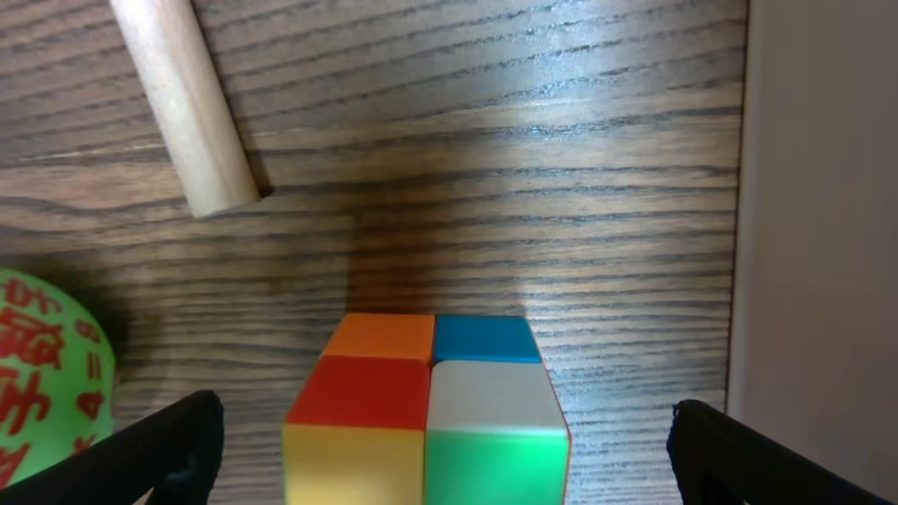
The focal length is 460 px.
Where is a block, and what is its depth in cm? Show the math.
Location: (474, 337)
Endpoints: (435, 338), (533, 339)
Apparent size = sqrt((533 - 435)**2 + (339 - 338)**2) = 98 px
Real size ~ 2.4 cm
Depth = focal length * real size / apparent size = 460 * 2.4 / 98 = 11.3 cm
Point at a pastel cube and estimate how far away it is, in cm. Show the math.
Location: (497, 428)
Endpoints: (427, 432), (567, 432)
Apparent size = 567 - 427 = 140 px
Real size ~ 2.3 cm
Depth = focal length * real size / apparent size = 460 * 2.3 / 140 = 7.6 cm
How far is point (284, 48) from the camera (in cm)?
10.7
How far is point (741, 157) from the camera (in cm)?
11.1
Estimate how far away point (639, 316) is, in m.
0.122
